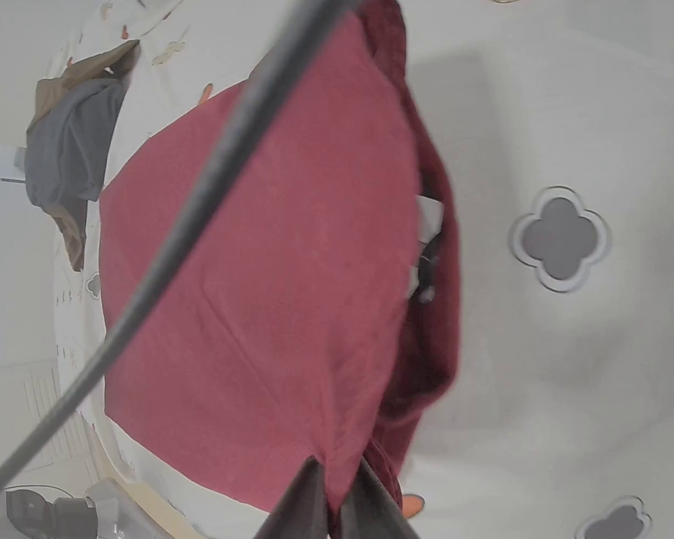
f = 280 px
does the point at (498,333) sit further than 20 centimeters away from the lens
No
